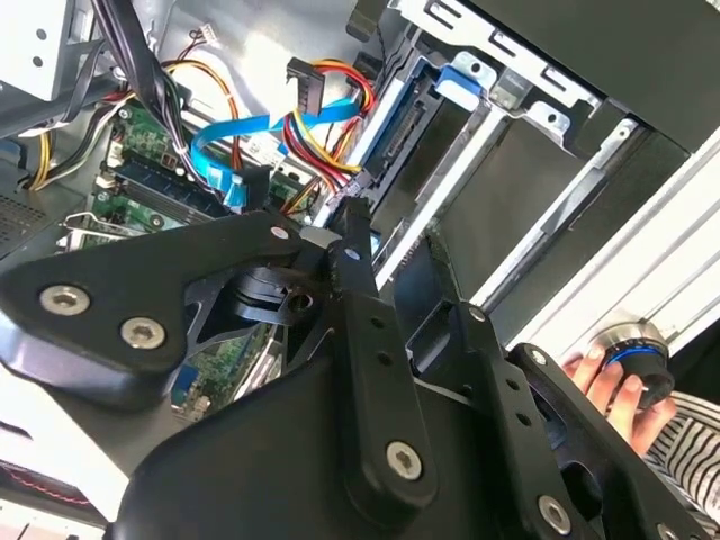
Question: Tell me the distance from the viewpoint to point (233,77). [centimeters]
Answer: 31.3 centimeters.

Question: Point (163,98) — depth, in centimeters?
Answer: 24.1 centimeters.

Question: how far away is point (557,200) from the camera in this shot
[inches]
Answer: 7.0 inches.

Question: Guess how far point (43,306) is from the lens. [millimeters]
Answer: 62 millimeters.

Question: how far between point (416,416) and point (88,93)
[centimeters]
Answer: 27.9 centimeters.

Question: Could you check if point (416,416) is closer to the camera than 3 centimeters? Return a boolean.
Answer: False

